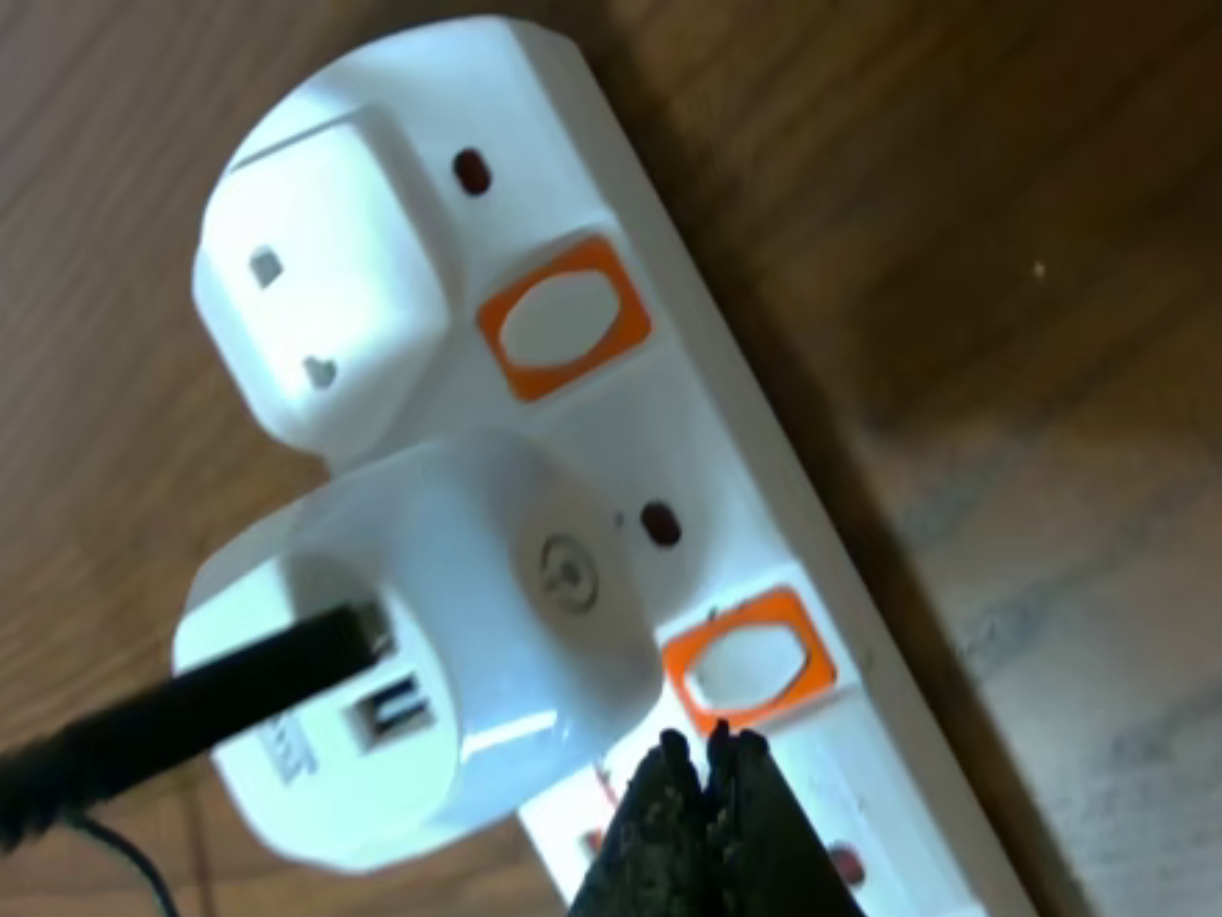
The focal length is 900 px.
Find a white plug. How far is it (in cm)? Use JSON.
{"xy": [458, 536], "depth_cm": 10.2}
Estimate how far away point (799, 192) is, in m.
0.130
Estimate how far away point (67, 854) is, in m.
0.287
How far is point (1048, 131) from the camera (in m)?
0.114
